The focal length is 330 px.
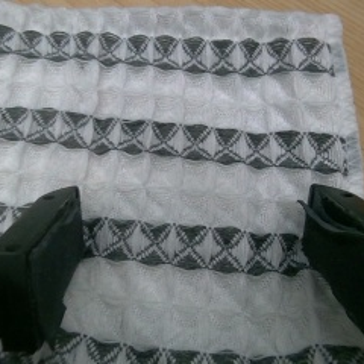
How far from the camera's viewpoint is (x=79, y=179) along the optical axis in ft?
0.33

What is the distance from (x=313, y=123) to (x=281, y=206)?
0.04m

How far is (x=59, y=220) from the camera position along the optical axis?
74 mm

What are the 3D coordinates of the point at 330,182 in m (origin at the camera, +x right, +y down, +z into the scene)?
(0.046, 0.000, 0.105)

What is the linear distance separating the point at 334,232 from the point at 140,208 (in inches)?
2.04

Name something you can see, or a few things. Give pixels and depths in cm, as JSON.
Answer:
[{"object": "striped fabric", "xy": [149, 137], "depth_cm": 10.8}]

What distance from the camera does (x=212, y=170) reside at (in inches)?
4.07

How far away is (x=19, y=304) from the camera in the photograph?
6.0 centimetres

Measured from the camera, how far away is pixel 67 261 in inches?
3.07

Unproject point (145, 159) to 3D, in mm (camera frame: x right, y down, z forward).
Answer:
(-12, -7, 103)

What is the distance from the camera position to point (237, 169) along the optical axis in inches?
4.10

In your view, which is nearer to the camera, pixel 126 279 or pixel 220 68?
pixel 126 279

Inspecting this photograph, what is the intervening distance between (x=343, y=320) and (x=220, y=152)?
58mm

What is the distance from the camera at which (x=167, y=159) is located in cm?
10.4

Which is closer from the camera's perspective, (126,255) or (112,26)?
(126,255)

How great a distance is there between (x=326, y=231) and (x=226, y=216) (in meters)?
0.03

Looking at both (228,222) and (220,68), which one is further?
(220,68)

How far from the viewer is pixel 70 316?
8.5 cm
